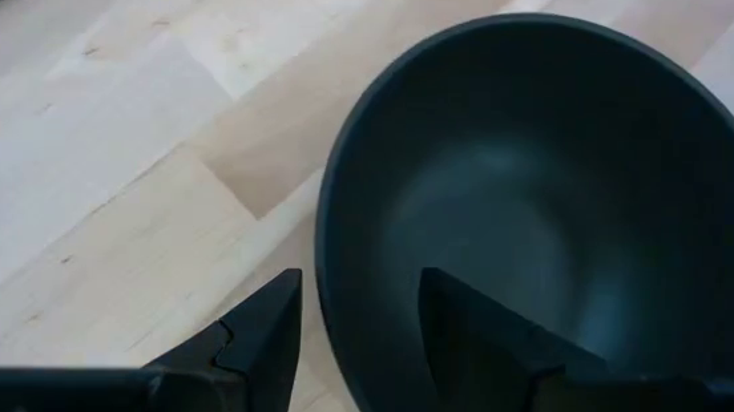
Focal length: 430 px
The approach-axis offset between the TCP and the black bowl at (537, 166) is 73 mm.
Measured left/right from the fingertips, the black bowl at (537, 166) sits 76 mm right.
